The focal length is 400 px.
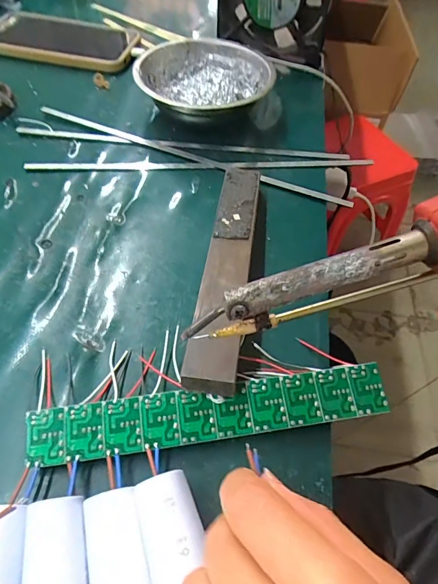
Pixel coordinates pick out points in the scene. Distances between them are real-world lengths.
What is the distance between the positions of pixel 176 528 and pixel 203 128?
319 millimetres

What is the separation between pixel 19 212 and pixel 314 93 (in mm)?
352

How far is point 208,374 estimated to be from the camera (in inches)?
7.89

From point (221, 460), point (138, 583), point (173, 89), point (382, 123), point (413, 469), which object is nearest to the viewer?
point (138, 583)

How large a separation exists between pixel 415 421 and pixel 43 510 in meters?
0.978

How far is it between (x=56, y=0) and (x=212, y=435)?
69.8 cm

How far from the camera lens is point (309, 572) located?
0.342 feet

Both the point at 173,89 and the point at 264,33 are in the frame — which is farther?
the point at 264,33

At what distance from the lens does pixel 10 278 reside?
271mm

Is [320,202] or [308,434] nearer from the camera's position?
[308,434]

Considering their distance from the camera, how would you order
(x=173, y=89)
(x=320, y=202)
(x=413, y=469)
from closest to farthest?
(x=320, y=202) < (x=173, y=89) < (x=413, y=469)

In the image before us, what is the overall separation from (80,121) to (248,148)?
16.4 cm

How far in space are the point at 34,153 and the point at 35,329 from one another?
0.182 meters

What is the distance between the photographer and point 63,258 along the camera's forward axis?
282 mm

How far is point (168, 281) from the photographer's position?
275 millimetres

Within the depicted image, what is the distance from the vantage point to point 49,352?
0.239 m

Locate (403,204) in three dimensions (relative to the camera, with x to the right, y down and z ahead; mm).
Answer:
(471, -223, 1013)

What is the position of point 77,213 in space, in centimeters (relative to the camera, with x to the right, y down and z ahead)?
(-11.1, -6.1, 31.0)

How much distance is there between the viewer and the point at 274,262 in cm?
29.0

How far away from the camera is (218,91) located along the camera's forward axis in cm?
38.4

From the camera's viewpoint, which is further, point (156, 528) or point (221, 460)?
point (221, 460)

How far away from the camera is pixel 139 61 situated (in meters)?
0.375

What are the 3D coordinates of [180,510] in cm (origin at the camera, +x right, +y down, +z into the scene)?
(-1.6, 9.2, 16.6)
